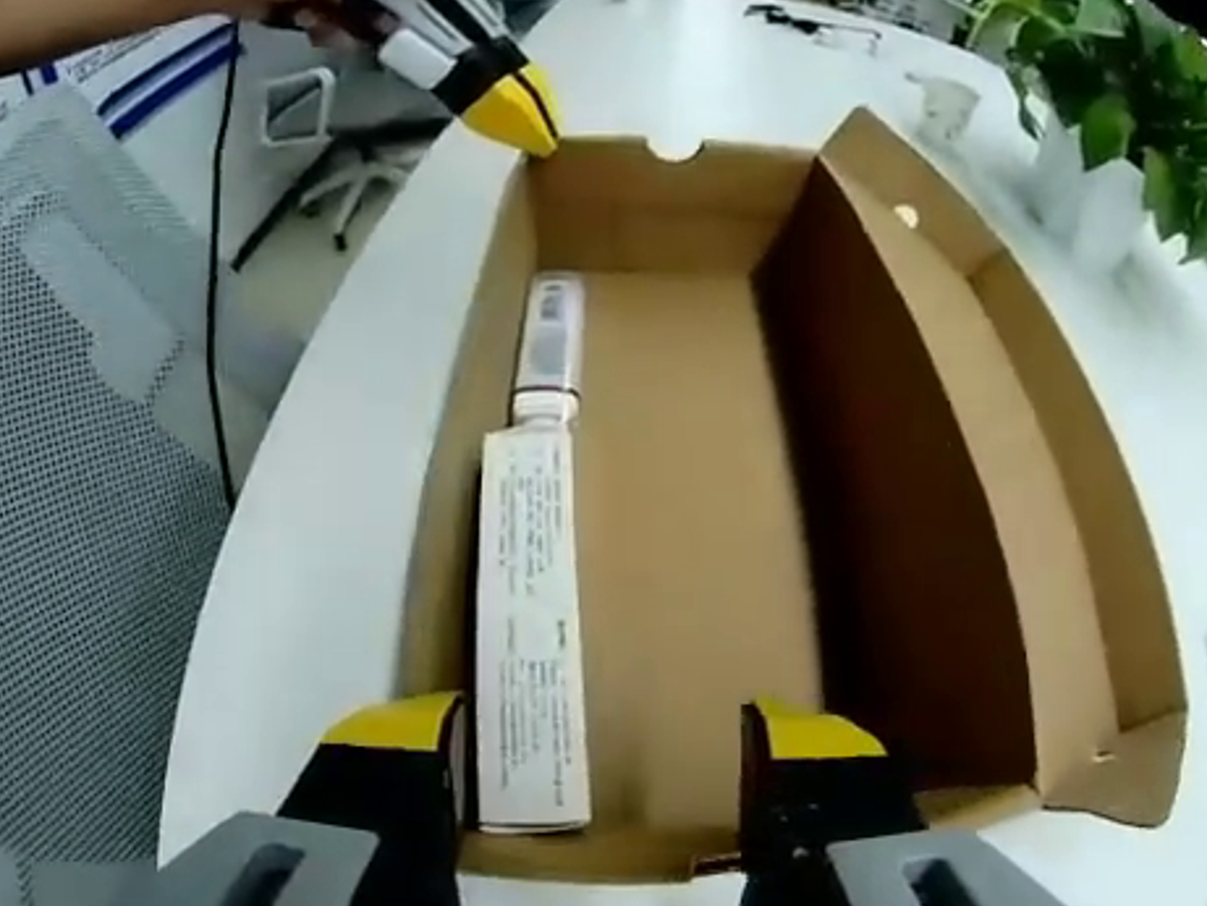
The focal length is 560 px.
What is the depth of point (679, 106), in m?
0.481
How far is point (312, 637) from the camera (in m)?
0.195
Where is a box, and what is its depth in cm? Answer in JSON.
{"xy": [530, 674], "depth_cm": 13.1}
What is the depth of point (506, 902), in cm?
14.0
